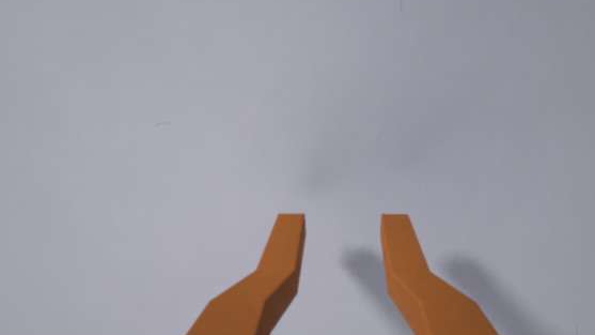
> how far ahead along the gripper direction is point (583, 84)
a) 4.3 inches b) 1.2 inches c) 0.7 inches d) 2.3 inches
d
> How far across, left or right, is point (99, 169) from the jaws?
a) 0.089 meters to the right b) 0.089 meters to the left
b
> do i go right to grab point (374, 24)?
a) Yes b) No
a
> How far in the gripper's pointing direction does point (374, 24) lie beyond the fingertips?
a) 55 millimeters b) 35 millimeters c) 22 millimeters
a
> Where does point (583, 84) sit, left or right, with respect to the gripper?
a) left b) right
b
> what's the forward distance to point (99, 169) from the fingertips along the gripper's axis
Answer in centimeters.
1.7 centimeters
